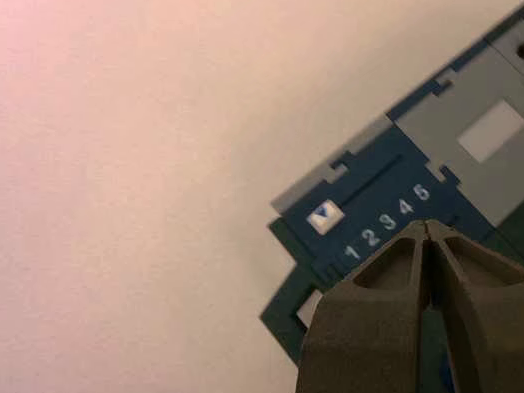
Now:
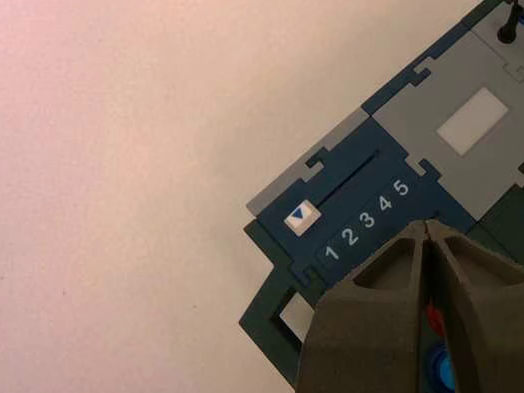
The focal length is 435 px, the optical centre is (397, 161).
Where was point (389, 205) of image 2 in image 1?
[410, 209]
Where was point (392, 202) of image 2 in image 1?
[413, 206]
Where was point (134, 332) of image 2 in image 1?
[150, 328]
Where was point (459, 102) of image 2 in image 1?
[479, 113]
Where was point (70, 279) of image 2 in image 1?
[90, 273]
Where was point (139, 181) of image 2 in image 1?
[162, 180]
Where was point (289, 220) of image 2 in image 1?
[313, 218]
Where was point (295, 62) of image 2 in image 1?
[318, 72]
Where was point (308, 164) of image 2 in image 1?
[332, 166]
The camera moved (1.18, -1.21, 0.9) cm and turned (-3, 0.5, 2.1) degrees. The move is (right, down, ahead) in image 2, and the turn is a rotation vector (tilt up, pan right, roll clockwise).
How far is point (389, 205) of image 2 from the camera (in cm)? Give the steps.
Same point in image 1: (410, 209)
Lens distortion: small
With the camera's turn undone = (410, 209) rotated by (3, -0.5, -2.1) degrees = (407, 186)
Parallax in y = 186 - 205 = -19 px
Pixels from centre = 186 - 161 = 25 px
Depth = (focal length * move down - pixels from centre * move ahead) / parallax = (435 * (-1.21) - 25 * 0.9) / (-19) = (-526.35 - 22.5) / (-19) = -548.85 / (-19) = 28.9 cm
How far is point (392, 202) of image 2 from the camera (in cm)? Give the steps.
Same point in image 1: (413, 206)
Lens distortion: small
With the camera's turn undone = (413, 206) rotated by (3, -0.5, -2.1) degrees = (410, 183)
Parallax in y = 183 - 202 = -19 px
Pixels from centre = 183 - 161 = 22 px
Depth = (focal length * move down - pixels from centre * move ahead) / parallax = (435 * (-1.21) - 22 * 0.9) / (-19) = (-526.35 - 19.8) / (-19) = -546.15 / (-19) = 28.7 cm
